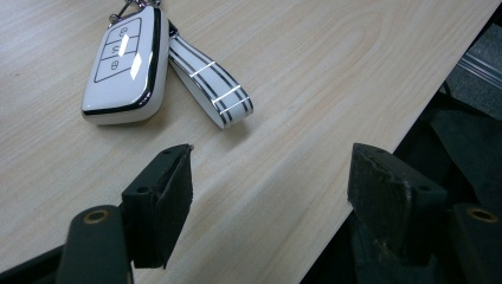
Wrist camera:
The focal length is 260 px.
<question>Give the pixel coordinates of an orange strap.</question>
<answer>I don't see the orange strap anywhere in the frame.</answer>
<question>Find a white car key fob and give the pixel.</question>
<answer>(x=123, y=65)</answer>
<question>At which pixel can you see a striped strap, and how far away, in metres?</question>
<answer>(x=210, y=89), 0.125 m</answer>
